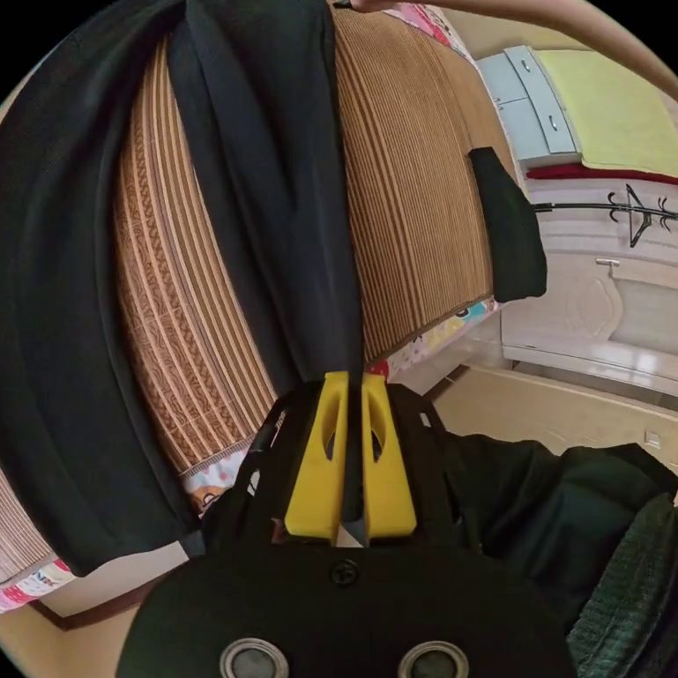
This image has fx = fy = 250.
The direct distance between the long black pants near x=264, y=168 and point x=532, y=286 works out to 59 centimetres.
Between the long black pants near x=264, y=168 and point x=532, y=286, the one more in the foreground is the long black pants near x=264, y=168.
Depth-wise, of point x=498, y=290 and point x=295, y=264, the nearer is point x=295, y=264.
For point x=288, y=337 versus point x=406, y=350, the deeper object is point x=406, y=350.
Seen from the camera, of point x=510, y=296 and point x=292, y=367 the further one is point x=510, y=296.
